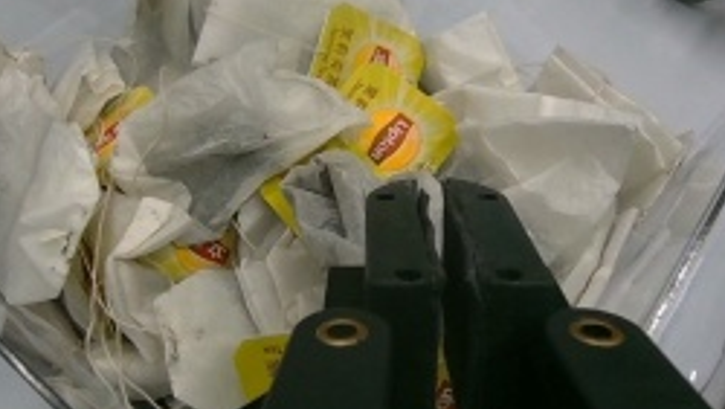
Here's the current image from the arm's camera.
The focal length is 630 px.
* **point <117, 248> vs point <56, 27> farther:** Point <56, 27>
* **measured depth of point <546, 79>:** 5.9 inches
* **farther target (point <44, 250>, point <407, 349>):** Point <44, 250>
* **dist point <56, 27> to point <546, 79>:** 7.3 inches
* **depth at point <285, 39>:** 6.0 inches
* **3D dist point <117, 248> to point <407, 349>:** 3.0 inches
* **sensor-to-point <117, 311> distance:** 4.9 inches
